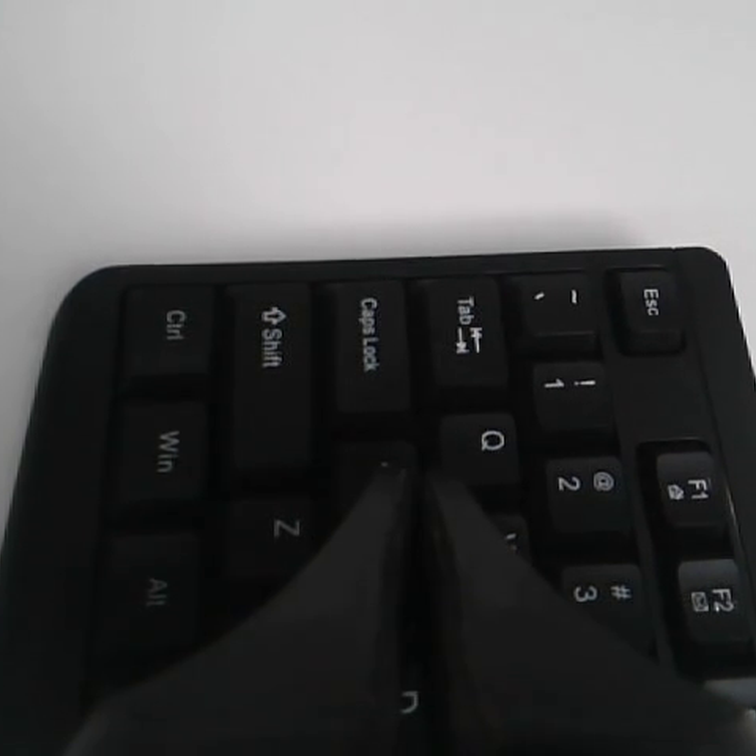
Per the end effector's camera, does it need to go up or down to point at the keyboard @ (x=222, y=405)?
Answer: up
Tell me the along-axis distance from the gripper's tips to the keyboard @ (x=222, y=405). Answer in cm. No need to be exact.
Answer: about 3 centimetres
How far forward along the tool axis does the key @ (x=271, y=315) sit relative to the gripper's fingertips? Answer in cm. No need to be exact.
Answer: about 4 centimetres
